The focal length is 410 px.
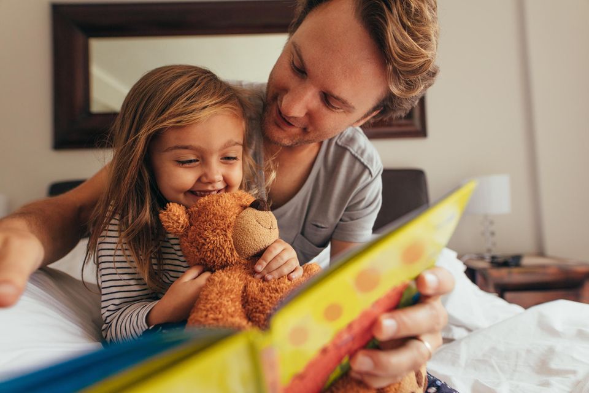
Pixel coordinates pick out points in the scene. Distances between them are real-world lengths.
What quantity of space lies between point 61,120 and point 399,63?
7.18 ft

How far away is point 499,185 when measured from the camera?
7.76ft

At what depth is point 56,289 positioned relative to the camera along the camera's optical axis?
89 cm

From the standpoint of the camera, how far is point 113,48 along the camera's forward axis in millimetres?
2443

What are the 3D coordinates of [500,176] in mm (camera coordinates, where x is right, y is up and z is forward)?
(1208, 117, 2379)

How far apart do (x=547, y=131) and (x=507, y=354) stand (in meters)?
2.18

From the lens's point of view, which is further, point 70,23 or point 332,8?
point 70,23

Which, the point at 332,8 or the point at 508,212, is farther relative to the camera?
the point at 508,212

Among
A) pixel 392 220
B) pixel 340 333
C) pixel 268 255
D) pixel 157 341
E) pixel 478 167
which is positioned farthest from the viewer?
pixel 478 167

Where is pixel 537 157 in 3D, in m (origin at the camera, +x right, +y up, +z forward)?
(1.59, 0.26, 2.66)

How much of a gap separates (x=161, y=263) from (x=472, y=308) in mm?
1092

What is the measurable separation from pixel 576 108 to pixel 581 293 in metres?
1.24

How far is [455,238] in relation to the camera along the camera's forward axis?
2668 mm

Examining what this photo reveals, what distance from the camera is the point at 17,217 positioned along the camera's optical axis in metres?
0.77

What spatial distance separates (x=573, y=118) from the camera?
8.64 ft

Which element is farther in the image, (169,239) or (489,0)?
(489,0)

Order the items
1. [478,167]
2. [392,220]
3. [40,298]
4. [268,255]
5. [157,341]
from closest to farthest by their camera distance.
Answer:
1. [157,341]
2. [268,255]
3. [40,298]
4. [392,220]
5. [478,167]

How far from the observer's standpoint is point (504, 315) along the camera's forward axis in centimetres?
142

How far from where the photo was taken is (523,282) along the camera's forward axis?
83.7 inches

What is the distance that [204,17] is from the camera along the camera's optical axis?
2467mm

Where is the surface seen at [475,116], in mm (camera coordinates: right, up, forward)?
(1190, 523, 2678)

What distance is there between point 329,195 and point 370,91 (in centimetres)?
33

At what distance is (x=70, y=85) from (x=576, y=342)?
2.67m
